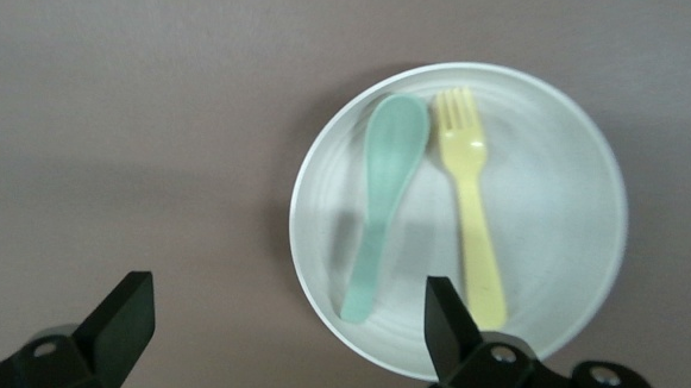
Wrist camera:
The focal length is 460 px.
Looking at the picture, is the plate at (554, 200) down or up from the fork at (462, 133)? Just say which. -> down
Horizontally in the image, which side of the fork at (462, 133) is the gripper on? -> left
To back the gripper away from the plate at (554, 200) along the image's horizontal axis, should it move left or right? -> left
